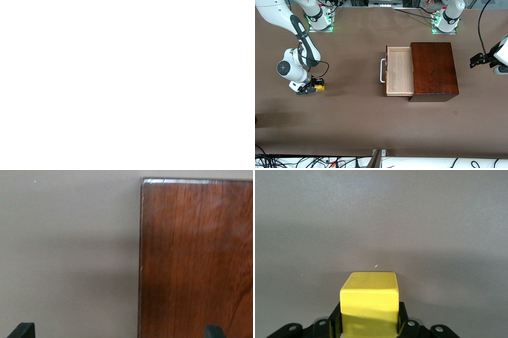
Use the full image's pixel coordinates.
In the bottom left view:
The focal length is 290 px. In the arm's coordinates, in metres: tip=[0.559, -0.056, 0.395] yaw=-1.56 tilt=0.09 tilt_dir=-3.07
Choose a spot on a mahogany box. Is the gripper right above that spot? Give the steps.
Mahogany box: pixel (240, 279)
Where the gripper would land: (132, 218)
Gap right in the image ≈ 0.138 m
Gap up in the image ≈ -0.047 m
Image right, in the arm's axes = (cos(yaw), sin(yaw)) = (cos(-1.56), sin(-1.56)) = (0.011, -1.000)
Image up, in the arm's axes = (-sin(yaw), cos(yaw)) = (1.000, 0.011)
Move = gap right × image right + gap up × image up = 0.138 × (0.011, -1.000) + (-0.047) × (1.000, 0.011) = (-0.045, -0.139) m
New position = tip + move = (0.559, -0.056) + (-0.045, -0.139) = (0.514, -0.195) m
Length of the move = √((-0.045)² + (-0.139)²) = 0.146 m
Lined up (within 0.02 m)? 0.146 ≥ 0.02, so no
